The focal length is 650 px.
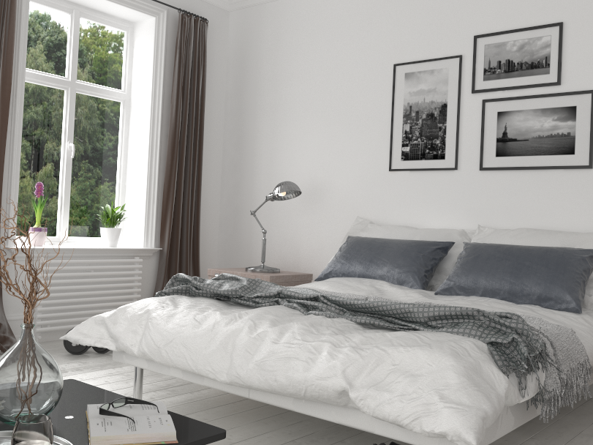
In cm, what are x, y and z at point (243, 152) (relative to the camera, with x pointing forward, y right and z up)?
(585, -48, 63)

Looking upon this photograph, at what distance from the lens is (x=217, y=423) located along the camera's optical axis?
9.78 feet

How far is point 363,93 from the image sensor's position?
200 inches

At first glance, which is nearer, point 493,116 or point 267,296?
point 267,296

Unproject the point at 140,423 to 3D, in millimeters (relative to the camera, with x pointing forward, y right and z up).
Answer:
(1813, -434, -559)

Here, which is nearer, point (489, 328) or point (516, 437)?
point (489, 328)

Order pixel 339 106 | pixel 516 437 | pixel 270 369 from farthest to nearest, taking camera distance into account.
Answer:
1. pixel 339 106
2. pixel 516 437
3. pixel 270 369

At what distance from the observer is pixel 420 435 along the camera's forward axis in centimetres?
217

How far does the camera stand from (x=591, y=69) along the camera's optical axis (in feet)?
13.2

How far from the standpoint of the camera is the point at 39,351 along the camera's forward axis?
73.1 inches

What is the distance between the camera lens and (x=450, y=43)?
182 inches

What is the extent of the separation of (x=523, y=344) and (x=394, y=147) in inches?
109

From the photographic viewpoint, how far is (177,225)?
5.47 m

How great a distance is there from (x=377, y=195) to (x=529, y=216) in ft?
3.81

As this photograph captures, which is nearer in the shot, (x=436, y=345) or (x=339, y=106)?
(x=436, y=345)

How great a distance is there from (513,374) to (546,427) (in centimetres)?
112

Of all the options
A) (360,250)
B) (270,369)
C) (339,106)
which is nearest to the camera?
(270,369)

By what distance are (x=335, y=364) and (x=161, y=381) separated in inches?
67.2

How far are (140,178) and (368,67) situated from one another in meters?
2.09

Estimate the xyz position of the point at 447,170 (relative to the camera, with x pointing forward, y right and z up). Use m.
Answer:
(4.60, 1.07, 0.37)

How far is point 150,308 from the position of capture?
310 centimetres

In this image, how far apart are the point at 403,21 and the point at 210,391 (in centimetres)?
305

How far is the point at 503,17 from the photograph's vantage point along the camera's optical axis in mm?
4388
